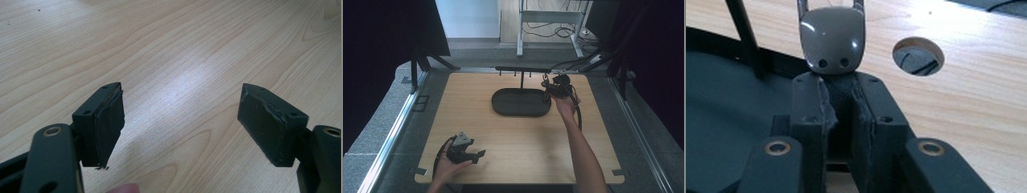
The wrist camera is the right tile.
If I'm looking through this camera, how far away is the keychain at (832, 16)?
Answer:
About 4.4 inches.
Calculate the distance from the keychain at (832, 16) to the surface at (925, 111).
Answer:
Estimated: 7.7 inches.
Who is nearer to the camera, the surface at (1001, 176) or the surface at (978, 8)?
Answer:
The surface at (1001, 176) is closer to the camera.
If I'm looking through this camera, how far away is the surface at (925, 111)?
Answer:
Approximately 11.4 inches.
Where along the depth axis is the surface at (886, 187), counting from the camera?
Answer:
It's about 3.3 inches away.
